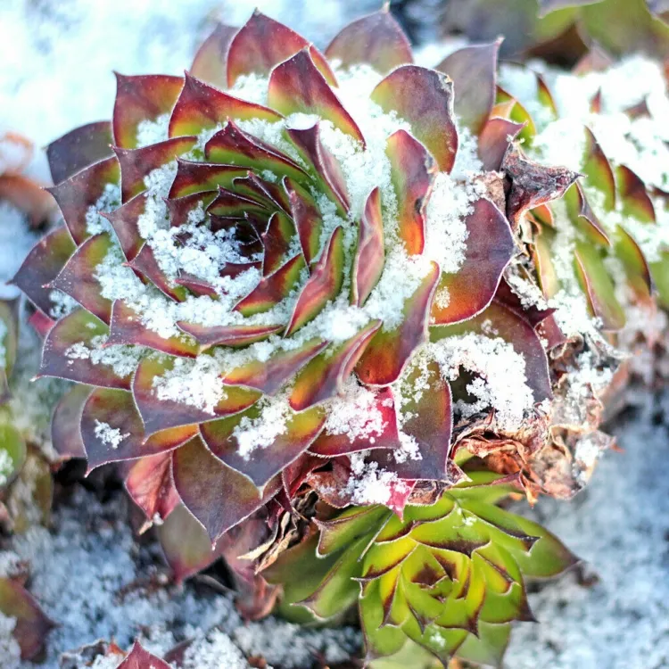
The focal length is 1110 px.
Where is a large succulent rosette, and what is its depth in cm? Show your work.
Pixel: (287, 274)
Edges: (86, 452), (497, 46)
Span in pixels = sqrt((497 - 86)^2 + (452 - 46)^2) = 578 px
True span ≈ 9.7 cm
Distance = focal length * true span / span in pixels = 1110 * 9.7 / 578 = 18.6 cm
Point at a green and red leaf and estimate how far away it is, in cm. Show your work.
Pixel: (476, 266)
Edges: (452, 322), (499, 211)
Span in pixels = sqrt((499 - 452)^2 + (322 - 211)^2) = 121 px
True span ≈ 2.0 cm
Distance = focal length * true span / span in pixels = 1110 * 2.0 / 121 = 18.3 cm
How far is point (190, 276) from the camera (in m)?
0.188
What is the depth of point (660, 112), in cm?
23.9
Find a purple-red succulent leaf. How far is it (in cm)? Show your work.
Pixel: (262, 451)
Edges: (209, 449), (317, 434)
Span in pixels = sqrt((317 - 209)^2 + (449 - 434)^2) = 109 px
True span ≈ 1.8 cm
Distance = focal length * true span / span in pixels = 1110 * 1.8 / 109 = 18.3 cm
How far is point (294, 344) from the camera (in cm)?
18.0
